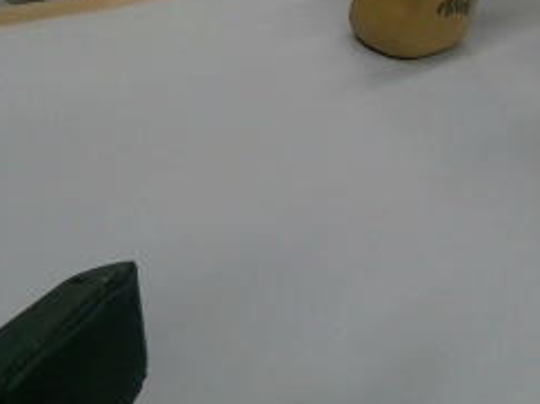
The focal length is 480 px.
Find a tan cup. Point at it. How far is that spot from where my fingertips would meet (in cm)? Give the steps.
Where the fingertips would meet: pixel (361, 283), depth ≈ 11.4 cm
Tan cup: pixel (410, 18), depth ≈ 29.6 cm
Ahead = object depth − fingertip depth = 29.6 − 11.4 = 18.2 cm
Right of the fingertips ≈ 4.5 cm
Down from the fingertips ≈ -15.1 cm
Straight-line distance = √(ahead² + right² + down²) = √(18.2² + 4.5² + (-15.1)²) = 24.1 cm
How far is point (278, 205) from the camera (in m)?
0.21
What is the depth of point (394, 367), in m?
0.16
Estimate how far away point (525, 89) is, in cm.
30.0
